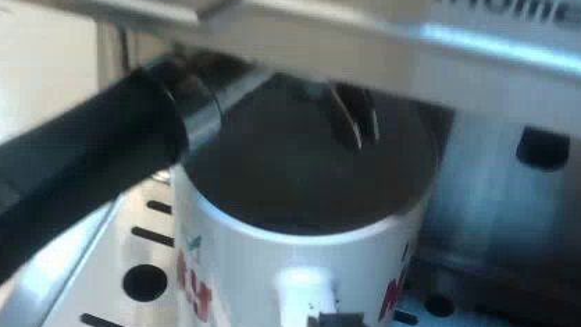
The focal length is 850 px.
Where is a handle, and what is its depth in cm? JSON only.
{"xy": [302, 288], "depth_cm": 24.0}
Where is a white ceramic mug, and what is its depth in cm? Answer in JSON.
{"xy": [253, 281], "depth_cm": 25.3}
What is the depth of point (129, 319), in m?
0.331
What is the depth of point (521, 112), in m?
0.154
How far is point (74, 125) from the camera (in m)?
0.198
